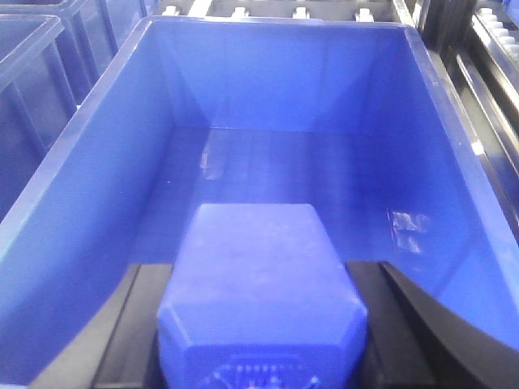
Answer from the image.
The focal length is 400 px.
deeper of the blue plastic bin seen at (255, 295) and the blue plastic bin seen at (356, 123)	the blue plastic bin seen at (356, 123)
